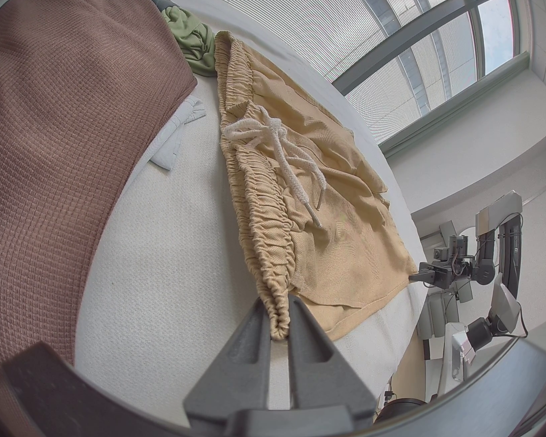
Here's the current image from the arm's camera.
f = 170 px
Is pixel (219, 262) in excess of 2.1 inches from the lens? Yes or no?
yes
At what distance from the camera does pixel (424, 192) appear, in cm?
148.1 centimeters, roughly.
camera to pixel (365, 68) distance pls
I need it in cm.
Close to 94.2 centimeters.
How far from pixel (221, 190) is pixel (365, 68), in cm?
About 158.3 centimeters apart.
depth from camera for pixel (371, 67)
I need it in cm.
Pixel (371, 67) sits about 91.2 centimeters away.
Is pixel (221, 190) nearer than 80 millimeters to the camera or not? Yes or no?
no
